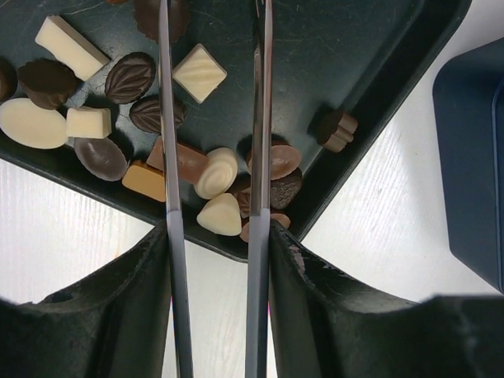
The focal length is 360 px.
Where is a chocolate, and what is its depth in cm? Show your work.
Location: (132, 74)
Endpoints: (112, 100), (149, 55)
Apparent size = sqrt((149 - 112)^2 + (100 - 55)^2) = 58 px
Physical size: about 3.4 cm
Depth = focal length * physical size / apparent size = 360 * 3.4 / 58 = 21.1 cm
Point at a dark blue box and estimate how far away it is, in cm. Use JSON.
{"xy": [479, 77], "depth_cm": 21.4}
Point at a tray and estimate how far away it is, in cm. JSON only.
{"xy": [363, 31], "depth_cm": 22.9}
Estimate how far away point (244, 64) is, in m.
0.227
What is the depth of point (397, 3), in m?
0.225
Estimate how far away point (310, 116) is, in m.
0.246
